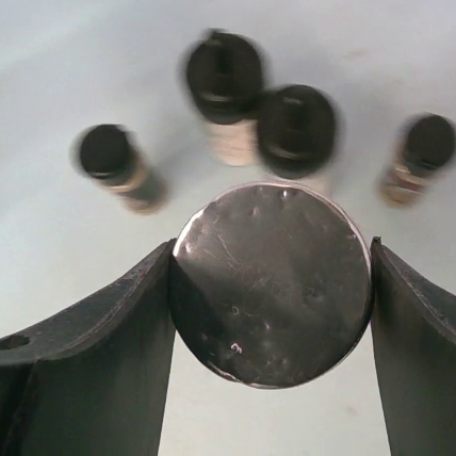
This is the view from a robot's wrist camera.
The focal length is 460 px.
width of the black-lidded jar at (111, 162)?
Answer:
0.034 meters
To pick up the tiny jar at (427, 146), how wide is it across?
Answer:
0.032 meters
